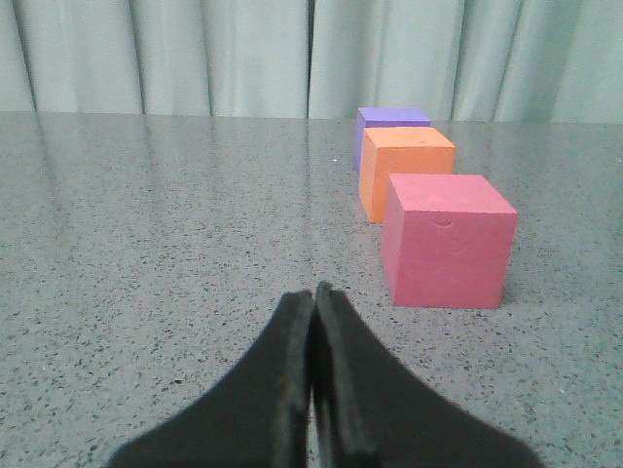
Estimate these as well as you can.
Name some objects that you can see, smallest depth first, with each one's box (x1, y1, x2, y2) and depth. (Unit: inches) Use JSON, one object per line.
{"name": "pink block", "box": [382, 174, 517, 308], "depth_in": 10.0}
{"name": "orange block", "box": [359, 127, 456, 222], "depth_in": 13.8}
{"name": "purple block", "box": [355, 107, 431, 171], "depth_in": 17.9}
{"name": "white curtain", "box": [0, 0, 623, 123], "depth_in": 27.1}

